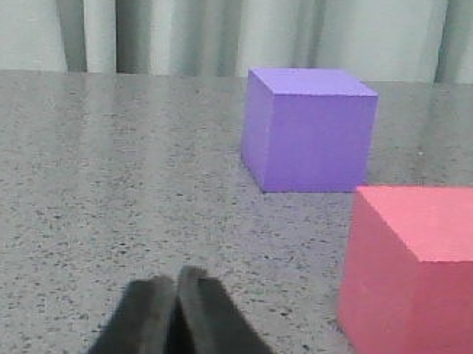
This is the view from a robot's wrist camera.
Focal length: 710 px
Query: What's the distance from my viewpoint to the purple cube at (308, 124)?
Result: Approximately 399 mm.
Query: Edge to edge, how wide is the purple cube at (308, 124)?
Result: Approximately 78 mm.
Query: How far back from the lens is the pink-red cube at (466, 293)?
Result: Approximately 226 mm.
